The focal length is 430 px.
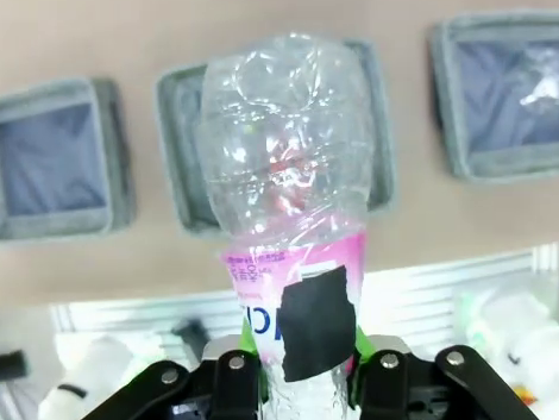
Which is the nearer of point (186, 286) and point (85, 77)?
point (85, 77)

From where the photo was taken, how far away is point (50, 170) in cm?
62.5

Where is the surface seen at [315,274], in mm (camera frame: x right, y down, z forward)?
(8, 15, 98)

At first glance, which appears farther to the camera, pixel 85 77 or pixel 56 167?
pixel 56 167

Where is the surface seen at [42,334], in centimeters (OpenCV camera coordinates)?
(-105.9, 56.7, 170.5)

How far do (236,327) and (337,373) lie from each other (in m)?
0.74

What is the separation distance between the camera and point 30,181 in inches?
24.81

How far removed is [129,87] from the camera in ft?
1.96

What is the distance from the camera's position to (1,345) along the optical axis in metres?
1.75

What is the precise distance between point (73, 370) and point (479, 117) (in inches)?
32.09

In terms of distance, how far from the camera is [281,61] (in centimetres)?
9.8

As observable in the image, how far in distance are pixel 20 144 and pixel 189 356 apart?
495 mm

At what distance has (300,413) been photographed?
0.11 m

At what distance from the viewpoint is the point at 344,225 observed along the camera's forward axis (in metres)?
0.10

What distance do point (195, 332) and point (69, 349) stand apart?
30.4 centimetres

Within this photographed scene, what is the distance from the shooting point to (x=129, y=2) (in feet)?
1.88

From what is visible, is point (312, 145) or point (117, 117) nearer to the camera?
point (312, 145)

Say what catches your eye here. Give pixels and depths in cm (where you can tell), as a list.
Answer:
- pink label (296, 276): 9.8 cm
- clear plastic bottle (283, 169)
